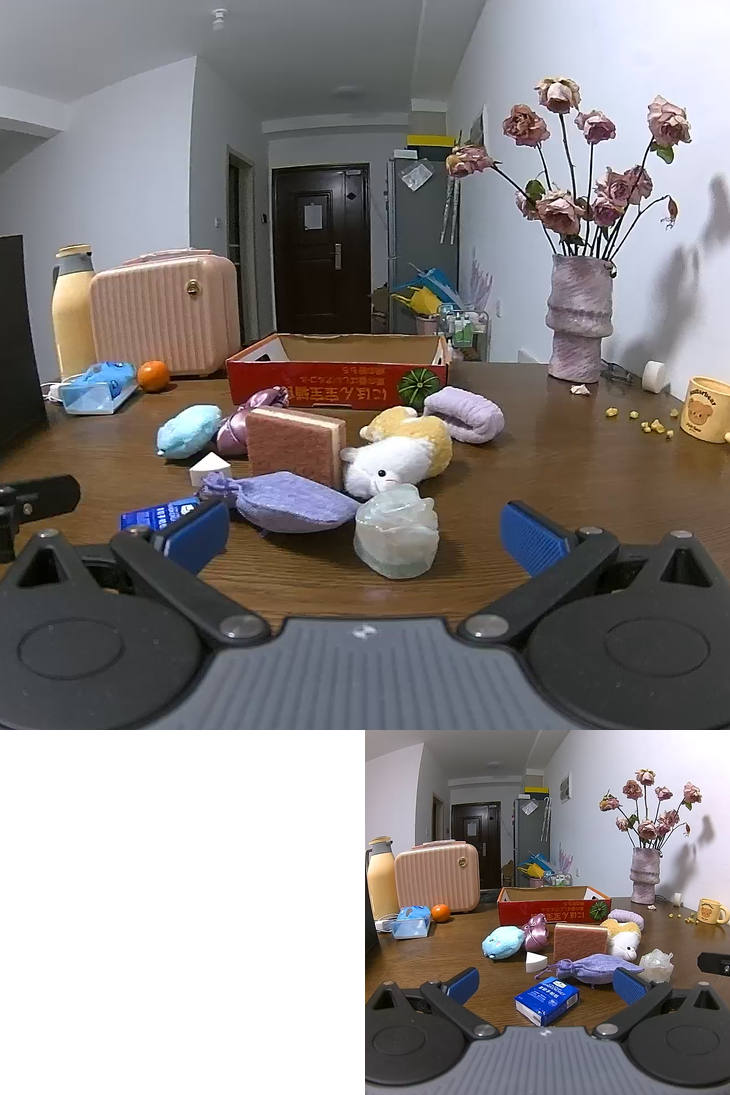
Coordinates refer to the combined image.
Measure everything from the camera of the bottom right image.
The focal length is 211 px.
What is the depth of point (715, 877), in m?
0.627
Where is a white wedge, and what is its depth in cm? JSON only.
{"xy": [535, 961], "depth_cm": 35.7}
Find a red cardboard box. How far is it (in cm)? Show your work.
Position in the image: (553, 909)
Opposite edges: (498, 906), (611, 903)
Size in pixels = sqrt((611 - 498)^2 + (906 - 903)^2) = 113 px
True size ≈ 31.9 cm
Depth = focal length * true size / size in pixels = 211 * 31.9 / 113 = 59.6 cm
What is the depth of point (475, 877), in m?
0.653
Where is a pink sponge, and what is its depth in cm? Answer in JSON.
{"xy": [580, 941], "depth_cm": 37.1}
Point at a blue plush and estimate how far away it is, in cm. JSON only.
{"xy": [502, 941], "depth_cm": 38.5}
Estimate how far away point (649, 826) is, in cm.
59.5
